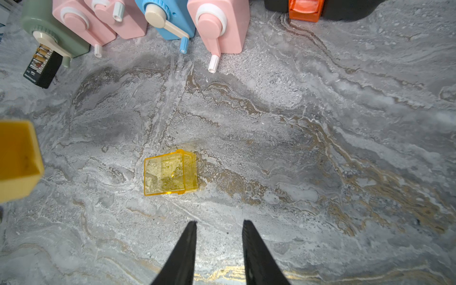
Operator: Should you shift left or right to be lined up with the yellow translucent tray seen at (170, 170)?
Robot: left
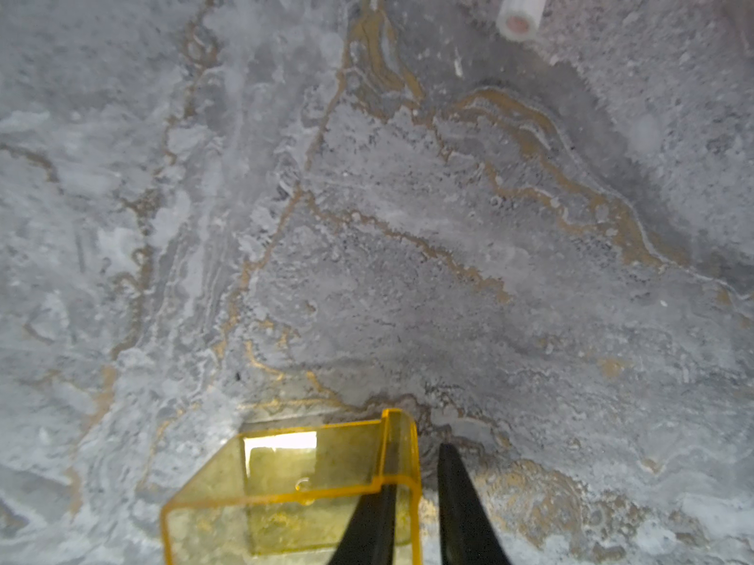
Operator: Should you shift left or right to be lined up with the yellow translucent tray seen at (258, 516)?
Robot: left
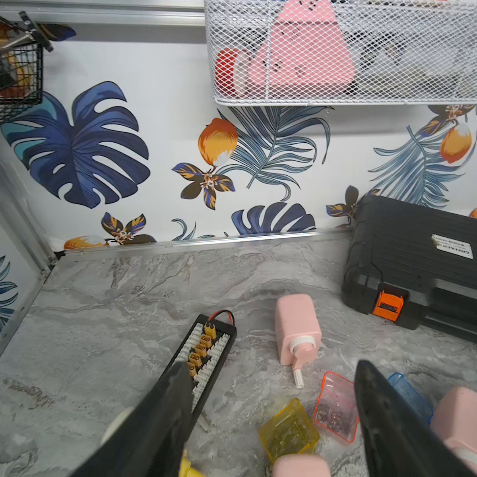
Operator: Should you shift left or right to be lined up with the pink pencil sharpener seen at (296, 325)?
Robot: right
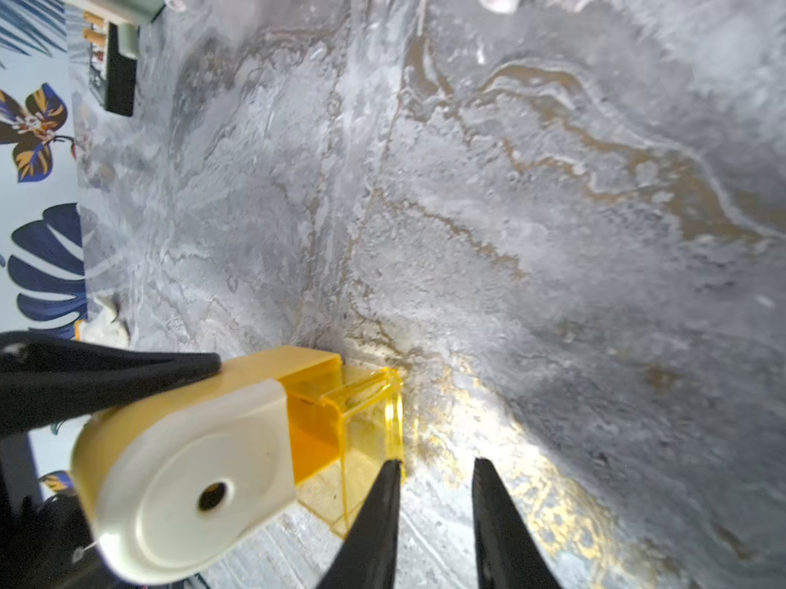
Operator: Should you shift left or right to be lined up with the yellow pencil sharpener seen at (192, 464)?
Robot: left
